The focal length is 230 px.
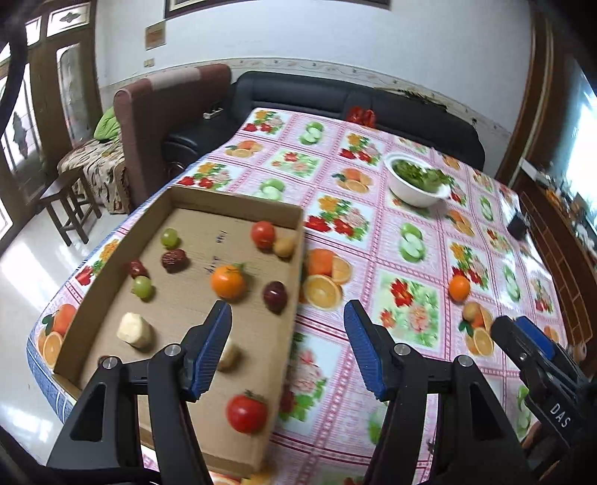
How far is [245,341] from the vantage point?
0.667 feet

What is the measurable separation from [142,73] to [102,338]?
9.062 ft

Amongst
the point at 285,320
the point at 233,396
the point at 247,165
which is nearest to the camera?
the point at 233,396

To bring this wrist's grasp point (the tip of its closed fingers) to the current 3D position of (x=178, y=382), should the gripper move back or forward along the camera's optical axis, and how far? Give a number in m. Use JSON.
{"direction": "back", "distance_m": 0.070}

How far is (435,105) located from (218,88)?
1.579m

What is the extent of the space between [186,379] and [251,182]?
1.192 ft

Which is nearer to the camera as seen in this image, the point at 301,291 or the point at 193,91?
the point at 301,291

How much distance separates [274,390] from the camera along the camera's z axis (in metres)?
0.154

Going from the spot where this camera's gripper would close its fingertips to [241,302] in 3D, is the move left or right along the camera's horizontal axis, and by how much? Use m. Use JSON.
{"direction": "left", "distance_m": 0.048}

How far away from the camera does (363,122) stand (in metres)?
1.162

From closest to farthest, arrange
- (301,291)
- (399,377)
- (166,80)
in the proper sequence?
1. (399,377)
2. (301,291)
3. (166,80)

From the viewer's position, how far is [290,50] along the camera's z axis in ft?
4.117

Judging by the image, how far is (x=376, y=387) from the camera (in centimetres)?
6.4

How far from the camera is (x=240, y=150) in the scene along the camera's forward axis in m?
0.466

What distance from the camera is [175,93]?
105.6cm

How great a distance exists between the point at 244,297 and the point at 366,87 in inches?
62.92

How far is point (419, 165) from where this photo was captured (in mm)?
408

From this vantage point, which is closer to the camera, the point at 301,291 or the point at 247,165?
the point at 301,291

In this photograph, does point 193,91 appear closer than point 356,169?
No

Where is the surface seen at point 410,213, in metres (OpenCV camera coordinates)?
(0.223, -0.056, 0.373)

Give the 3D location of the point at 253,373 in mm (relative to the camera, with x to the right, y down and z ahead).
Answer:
(-30, 116, 183)

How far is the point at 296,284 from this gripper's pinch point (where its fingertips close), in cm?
8.7

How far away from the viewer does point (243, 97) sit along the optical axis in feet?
4.459

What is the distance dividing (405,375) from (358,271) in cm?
23.0

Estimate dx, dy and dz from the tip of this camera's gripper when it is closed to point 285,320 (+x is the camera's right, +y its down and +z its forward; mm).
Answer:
(-1, 36, 76)

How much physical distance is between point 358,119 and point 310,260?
48.02 inches

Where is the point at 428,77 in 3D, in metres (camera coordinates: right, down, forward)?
(1.004, -1.186, 1.065)
